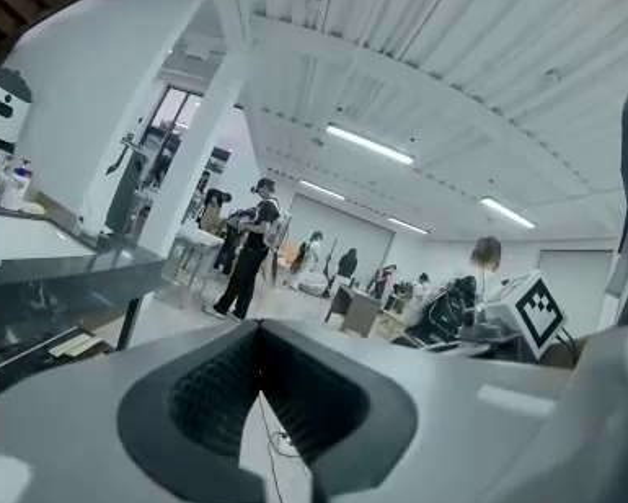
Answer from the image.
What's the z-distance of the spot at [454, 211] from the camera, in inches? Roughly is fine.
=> 178 inches or so.
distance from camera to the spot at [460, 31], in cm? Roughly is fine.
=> Looks like 130 centimetres.
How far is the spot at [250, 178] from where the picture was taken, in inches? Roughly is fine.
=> Roughly 160 inches.
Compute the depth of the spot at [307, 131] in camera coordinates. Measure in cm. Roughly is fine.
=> 358 centimetres from the camera.
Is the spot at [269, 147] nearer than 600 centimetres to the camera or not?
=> yes
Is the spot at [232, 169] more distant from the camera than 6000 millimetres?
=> no
